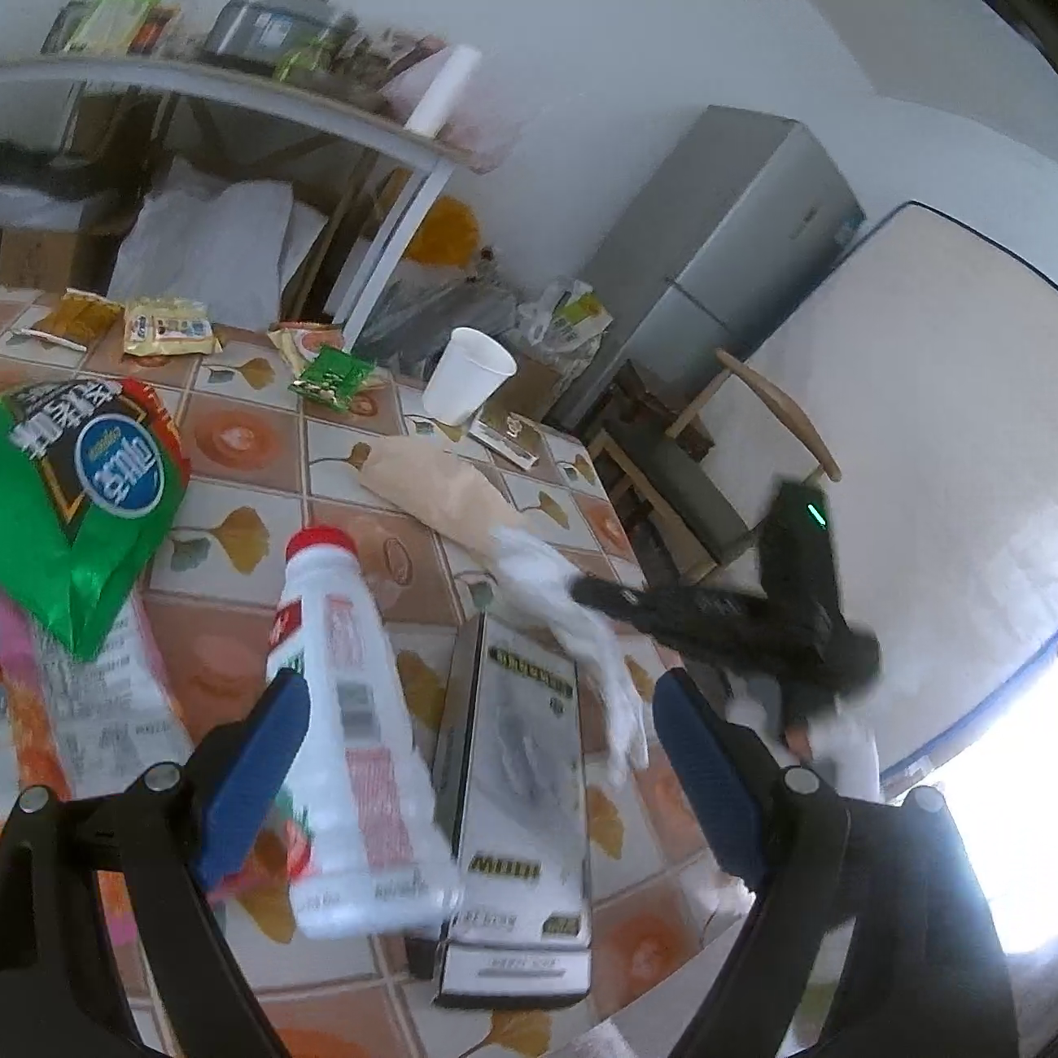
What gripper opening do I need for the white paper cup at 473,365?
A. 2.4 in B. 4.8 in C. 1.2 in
A.
